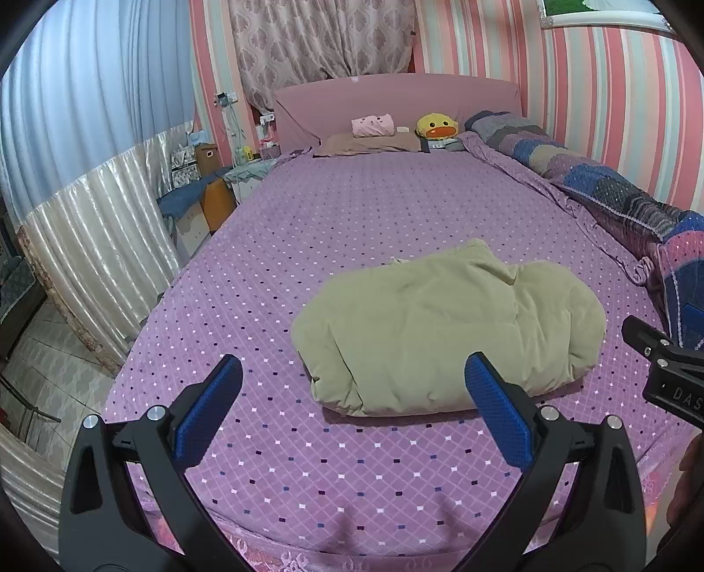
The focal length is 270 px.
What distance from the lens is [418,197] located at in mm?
891

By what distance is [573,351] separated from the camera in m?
0.27

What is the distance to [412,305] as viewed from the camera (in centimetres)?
33.0

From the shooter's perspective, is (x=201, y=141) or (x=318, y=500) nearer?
(x=318, y=500)

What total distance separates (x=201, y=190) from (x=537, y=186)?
200.3 centimetres

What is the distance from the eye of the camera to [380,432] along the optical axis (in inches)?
12.53

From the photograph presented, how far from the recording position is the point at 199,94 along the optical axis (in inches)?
62.05

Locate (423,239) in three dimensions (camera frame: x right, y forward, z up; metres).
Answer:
(0.183, 0.684, 0.111)

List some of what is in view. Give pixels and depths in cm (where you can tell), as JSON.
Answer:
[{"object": "bedside stand", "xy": [206, 194], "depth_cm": 169.5}, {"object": "padded olive-green garment", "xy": [445, 335], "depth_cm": 29.5}, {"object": "rolled patchwork quilt", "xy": [616, 194]}, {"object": "purple dotted bedspread", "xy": [374, 220], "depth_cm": 78.6}]

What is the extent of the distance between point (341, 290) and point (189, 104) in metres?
2.33

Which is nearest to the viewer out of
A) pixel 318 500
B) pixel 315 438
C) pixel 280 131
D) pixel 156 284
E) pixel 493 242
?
pixel 318 500

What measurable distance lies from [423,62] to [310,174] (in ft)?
4.17

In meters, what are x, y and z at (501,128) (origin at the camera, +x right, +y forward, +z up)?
(0.885, 1.242, 0.909)

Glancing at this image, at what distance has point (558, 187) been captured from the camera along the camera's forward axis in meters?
0.78

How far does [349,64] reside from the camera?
1.47 meters

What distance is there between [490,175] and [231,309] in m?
1.15

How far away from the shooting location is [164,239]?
1.36 m

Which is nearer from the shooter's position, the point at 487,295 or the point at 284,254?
the point at 487,295
